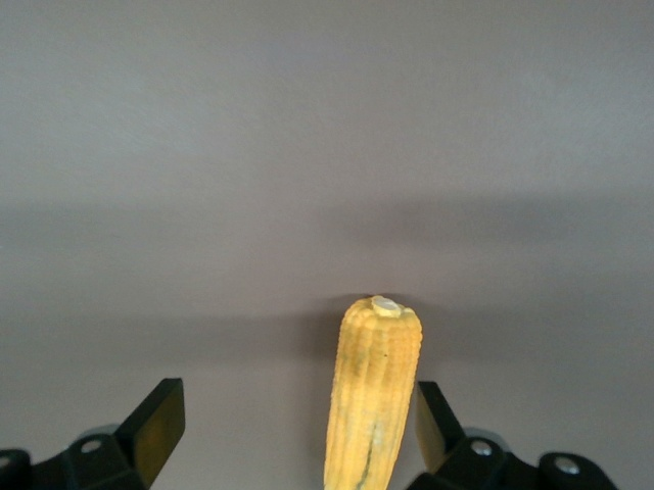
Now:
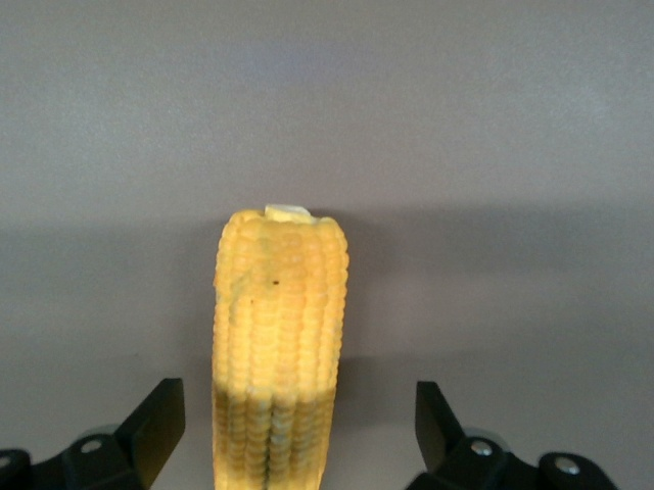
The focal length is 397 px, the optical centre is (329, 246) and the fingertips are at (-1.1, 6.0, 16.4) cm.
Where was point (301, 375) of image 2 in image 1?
[393, 405]
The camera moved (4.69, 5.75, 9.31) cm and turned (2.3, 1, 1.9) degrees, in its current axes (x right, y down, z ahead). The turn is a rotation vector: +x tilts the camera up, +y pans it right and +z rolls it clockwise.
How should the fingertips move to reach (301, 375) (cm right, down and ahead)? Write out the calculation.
Same point in image 1: (393, 405)
Lens distortion: small
With the camera's turn undone = (393, 405) rotated by (-2.3, -1, -1.9) degrees = (393, 421)
Parallax in x = 393 - 301 = 92 px
Pixels from centre = 393 - 329 = 64 px
Depth = (focal length * move right - pixels from centre * move ahead) / parallax = (397 * 4.69 - 64 * 9.31) / 92 = (1861.93 - 595.84) / 92 = 1266.09 / 92 = 13.8 cm
Right of the camera = (x - centre x) * depth / focal length = (301 - 329) * 13.8 / 397 = -1.0 cm
Down from the camera = (y - centre y) * depth / focal length = (375 - 246) * 13.8 / 397 = 4.5 cm
Offset = (right, down, depth) - fingertips = (-1.0, 4.5, 13.8) - (-1.1, 6.0, 16.4) = (0.1, -1.5, -2.6) cm
Between the fingers? maybe
